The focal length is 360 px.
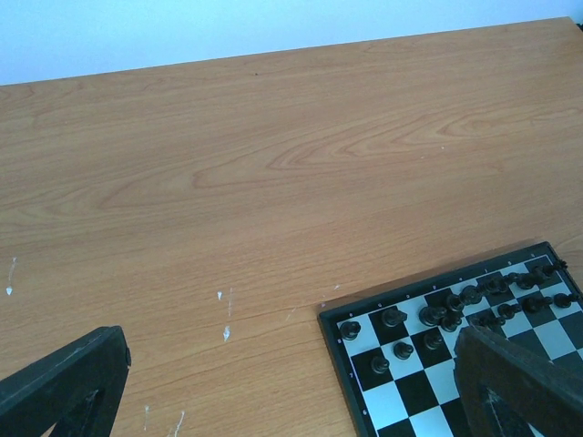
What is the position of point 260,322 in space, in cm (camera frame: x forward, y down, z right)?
(35.5, 10.2, -2.8)

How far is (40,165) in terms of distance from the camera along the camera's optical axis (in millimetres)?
414

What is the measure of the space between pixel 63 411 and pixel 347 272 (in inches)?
13.11

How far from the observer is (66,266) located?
36.5 cm

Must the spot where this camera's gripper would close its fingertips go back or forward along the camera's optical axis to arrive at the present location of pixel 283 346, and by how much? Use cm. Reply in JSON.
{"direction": "forward", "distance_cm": 25.2}

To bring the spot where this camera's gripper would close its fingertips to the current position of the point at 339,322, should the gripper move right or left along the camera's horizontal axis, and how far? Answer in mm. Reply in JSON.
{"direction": "right", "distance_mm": 49}

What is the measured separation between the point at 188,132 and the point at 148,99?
7.9 cm

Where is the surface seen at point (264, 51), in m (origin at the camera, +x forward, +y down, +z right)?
(0.522, -0.249, -0.035)

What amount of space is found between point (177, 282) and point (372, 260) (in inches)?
8.24

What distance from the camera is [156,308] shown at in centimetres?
35.3

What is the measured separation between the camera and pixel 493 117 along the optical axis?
502 millimetres

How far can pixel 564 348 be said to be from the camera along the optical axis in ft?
1.148

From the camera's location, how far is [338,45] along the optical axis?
54.4cm

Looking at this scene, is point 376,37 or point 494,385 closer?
point 494,385

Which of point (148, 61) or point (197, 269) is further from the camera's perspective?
point (148, 61)

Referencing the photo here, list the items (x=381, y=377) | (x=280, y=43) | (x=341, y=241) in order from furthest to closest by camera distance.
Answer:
1. (x=280, y=43)
2. (x=341, y=241)
3. (x=381, y=377)

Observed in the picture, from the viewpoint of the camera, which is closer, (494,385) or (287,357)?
(494,385)

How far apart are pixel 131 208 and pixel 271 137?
0.188 meters

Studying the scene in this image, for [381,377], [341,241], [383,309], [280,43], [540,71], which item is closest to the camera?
[381,377]

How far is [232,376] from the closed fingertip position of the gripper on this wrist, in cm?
26.7

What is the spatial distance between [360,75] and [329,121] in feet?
0.344

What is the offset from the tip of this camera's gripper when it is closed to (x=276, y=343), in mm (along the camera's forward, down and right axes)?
(252, 86, -12)

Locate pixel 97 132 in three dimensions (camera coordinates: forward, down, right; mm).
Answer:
(440, -109, -238)

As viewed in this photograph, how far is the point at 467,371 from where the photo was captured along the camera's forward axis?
88 millimetres

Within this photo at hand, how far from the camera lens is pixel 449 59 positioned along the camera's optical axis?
0.549 metres

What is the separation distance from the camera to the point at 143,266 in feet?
1.216

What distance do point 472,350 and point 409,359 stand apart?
0.277 meters
